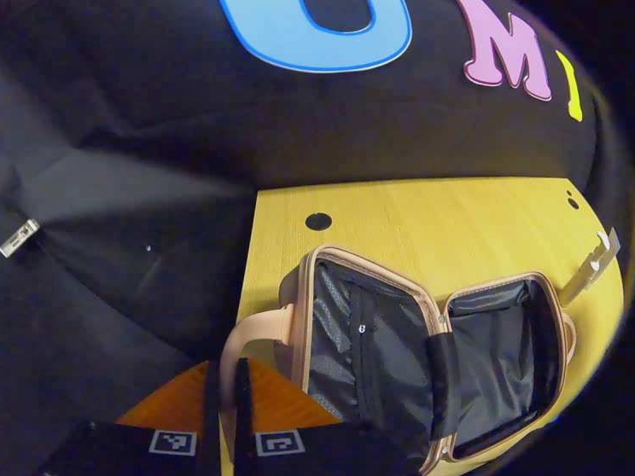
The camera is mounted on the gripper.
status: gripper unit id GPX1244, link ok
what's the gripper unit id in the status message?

the gripper unit id is GPX1244.

What is the Euclidean distance between pixel column 198, row 98 and the pink suitcase at column 434, row 351? [inches] A rough figure will do. Just the number.

19

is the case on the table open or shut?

it's open.

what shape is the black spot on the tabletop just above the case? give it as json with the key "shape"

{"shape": "oval"}

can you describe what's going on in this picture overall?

a small pinkish case with a dark lining sits on a light wood tabletop, with the gripper's orange and black fingers reaching in at the bottom. black cloth covers the area around and behind the table, and big colorful letters are stuck on it near the top.

